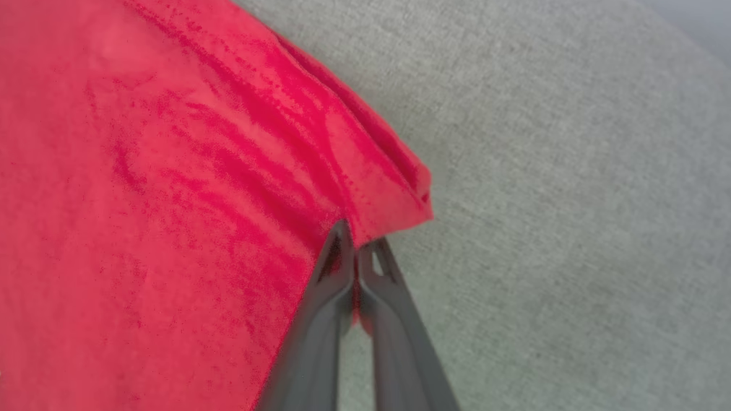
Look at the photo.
[request] Find the grey fabric. Give the pixel, then the depth in centimetres.
[reply] 612,242, 15.4 centimeters
[request] Do you have the garment in sight? (yes/no)
[reply] yes
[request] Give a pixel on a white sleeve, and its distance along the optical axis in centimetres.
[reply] This image doesn't seem to have a white sleeve in it.
